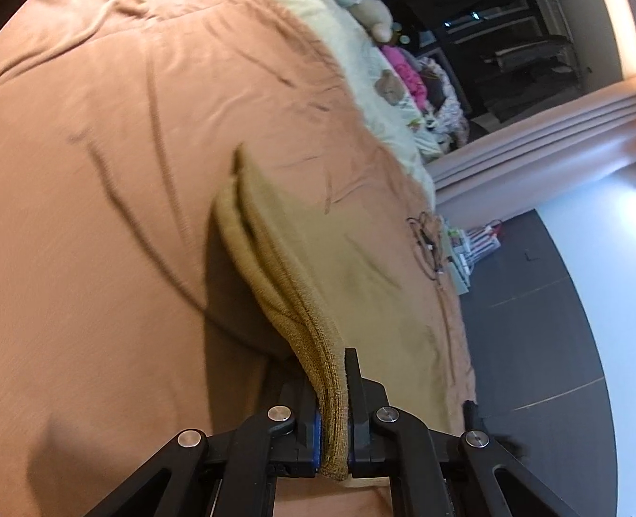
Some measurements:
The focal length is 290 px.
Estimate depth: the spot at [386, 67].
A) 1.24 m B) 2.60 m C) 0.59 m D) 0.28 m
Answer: A
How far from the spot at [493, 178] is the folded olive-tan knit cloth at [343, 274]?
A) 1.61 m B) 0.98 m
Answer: A
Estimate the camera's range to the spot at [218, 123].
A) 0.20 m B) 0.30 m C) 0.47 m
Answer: B
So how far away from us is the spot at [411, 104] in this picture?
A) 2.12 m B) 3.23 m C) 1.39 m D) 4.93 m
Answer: C
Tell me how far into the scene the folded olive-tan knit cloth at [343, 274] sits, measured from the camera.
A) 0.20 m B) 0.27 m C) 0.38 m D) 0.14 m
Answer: C
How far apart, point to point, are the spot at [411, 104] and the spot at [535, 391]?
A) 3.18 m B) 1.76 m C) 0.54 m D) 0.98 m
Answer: B
